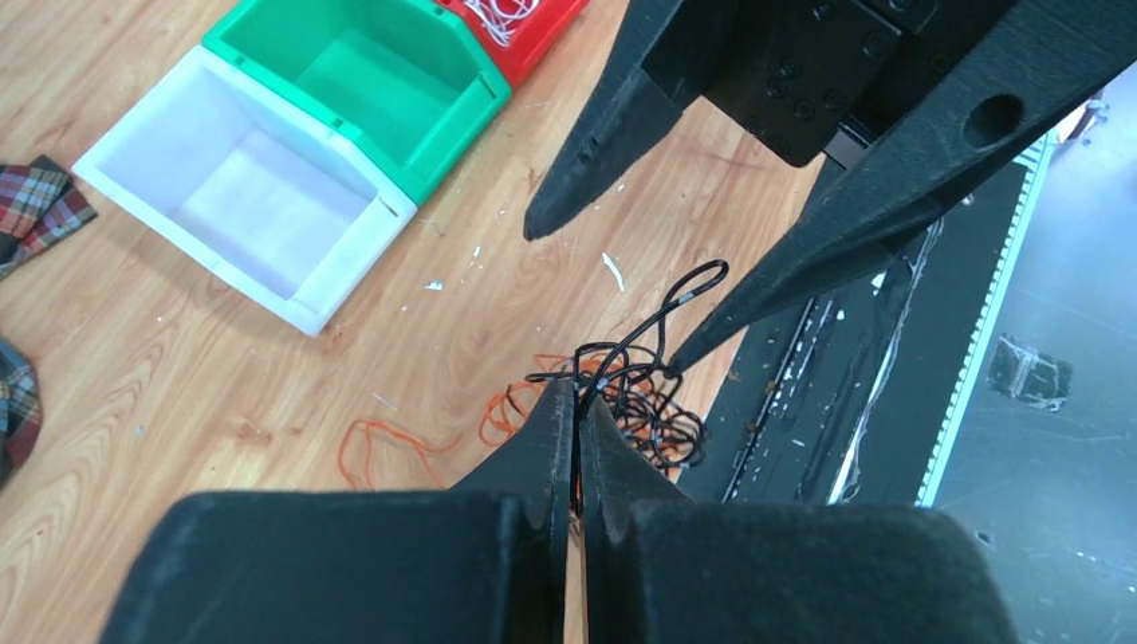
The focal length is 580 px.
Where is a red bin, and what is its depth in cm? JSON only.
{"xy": [519, 27], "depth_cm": 44.4}
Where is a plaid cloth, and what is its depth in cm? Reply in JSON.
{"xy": [44, 208], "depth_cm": 44.3}
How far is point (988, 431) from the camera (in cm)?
41.9
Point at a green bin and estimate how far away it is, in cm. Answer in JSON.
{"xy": [381, 63], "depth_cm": 48.8}
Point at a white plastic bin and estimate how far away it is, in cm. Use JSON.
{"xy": [219, 164], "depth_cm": 46.0}
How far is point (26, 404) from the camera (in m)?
0.405
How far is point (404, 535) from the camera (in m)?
0.033
